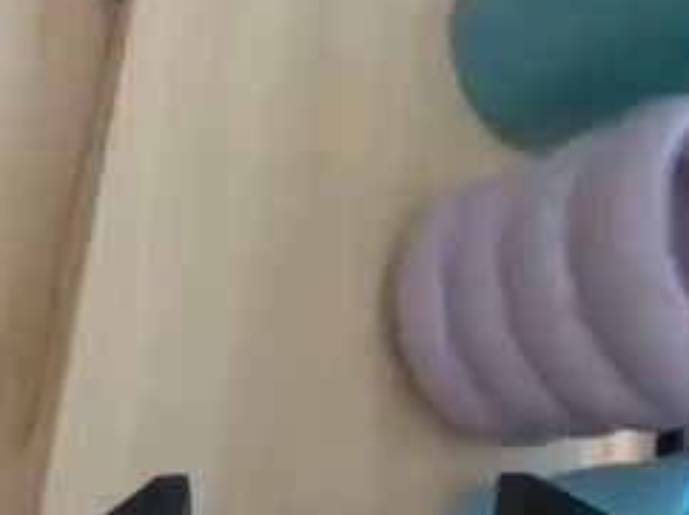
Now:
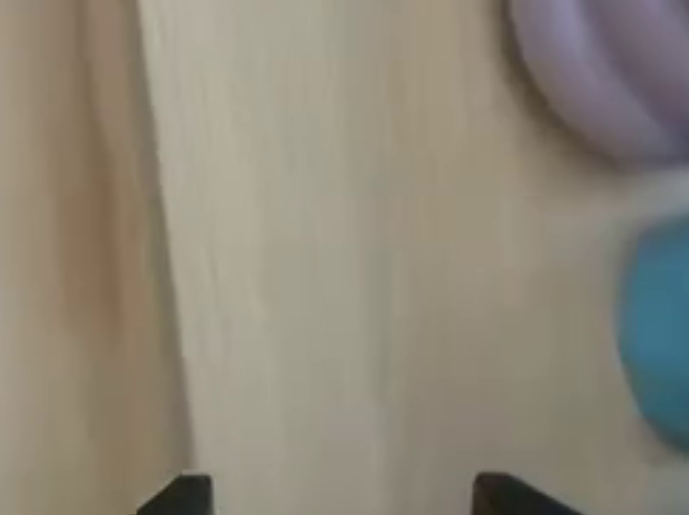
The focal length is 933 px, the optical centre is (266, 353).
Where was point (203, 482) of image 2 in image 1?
on the gripper
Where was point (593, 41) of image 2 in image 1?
[447, 332]
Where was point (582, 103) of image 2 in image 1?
[433, 376]
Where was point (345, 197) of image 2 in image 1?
[224, 399]
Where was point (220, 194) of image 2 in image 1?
[122, 371]
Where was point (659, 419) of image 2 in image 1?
out of view
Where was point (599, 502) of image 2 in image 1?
out of view
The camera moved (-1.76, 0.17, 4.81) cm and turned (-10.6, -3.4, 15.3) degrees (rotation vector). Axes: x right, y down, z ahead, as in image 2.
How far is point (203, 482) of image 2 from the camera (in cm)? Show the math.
Same point in image 1: it moves with the camera, so can't triangulate
Estimated depth: about 10.6 cm
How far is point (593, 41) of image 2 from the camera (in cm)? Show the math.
Same point in image 1: (447, 332)
Lens distortion: small
With the camera's turn undone = (447, 332) rotated by (10.6, 3.4, -15.3) degrees = (474, 100)
Shift in x = 474 - 593 = -119 px
Pixels from centre = 474 - 266 = 208 px
Depth = (focal length * move right - pixels from centre * move ahead) / shift = (933 * (-1.76) - 208 * 4.81) / (-119) = (-1642.08 - 1000.48) / (-119) = -2642.56 / (-119) = 22.2 cm
